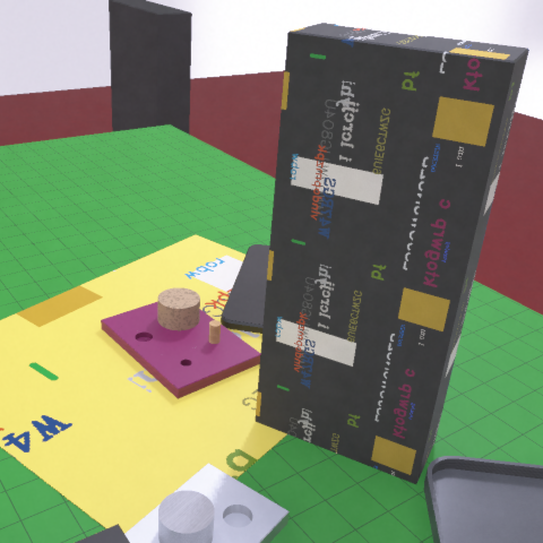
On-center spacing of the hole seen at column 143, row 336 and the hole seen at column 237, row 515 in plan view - 19 cm
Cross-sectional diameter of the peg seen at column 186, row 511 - 3 cm
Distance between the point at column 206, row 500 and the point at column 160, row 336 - 19 cm
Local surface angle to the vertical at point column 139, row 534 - 90°
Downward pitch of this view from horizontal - 27°
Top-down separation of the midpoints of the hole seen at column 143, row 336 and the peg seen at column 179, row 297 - 4 cm
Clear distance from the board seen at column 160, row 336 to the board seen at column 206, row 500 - 7 cm
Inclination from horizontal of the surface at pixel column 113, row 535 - 0°
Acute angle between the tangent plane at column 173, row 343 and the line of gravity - 90°
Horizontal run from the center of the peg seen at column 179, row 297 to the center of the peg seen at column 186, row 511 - 22 cm
